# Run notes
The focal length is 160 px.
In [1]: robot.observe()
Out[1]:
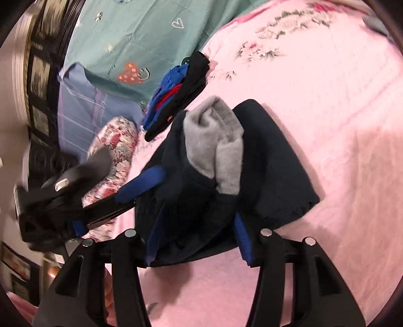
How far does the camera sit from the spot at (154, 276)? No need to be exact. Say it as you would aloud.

Eighteen centimetres

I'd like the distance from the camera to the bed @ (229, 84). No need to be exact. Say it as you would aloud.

Twenty-nine centimetres

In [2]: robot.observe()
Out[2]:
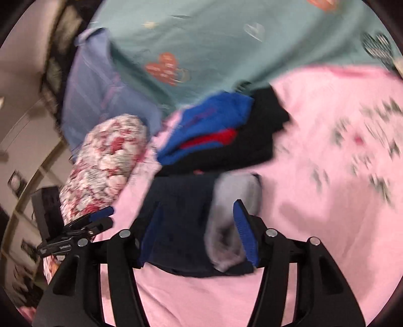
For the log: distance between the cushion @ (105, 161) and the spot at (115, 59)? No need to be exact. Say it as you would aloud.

Forty-one centimetres

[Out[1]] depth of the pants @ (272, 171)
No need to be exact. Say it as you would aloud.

Twelve centimetres

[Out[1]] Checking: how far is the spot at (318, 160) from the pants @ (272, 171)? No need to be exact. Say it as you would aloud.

Four centimetres

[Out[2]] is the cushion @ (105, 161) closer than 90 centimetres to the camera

Yes

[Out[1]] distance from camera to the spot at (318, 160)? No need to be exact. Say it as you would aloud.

Ten centimetres

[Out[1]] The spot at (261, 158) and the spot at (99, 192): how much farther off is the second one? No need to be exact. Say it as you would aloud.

Forty-three centimetres

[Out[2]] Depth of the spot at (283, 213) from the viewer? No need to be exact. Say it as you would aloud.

Seventeen centimetres

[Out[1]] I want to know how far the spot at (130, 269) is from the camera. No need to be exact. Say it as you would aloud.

Five centimetres

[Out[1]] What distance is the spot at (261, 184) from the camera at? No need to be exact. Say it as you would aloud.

Twelve centimetres

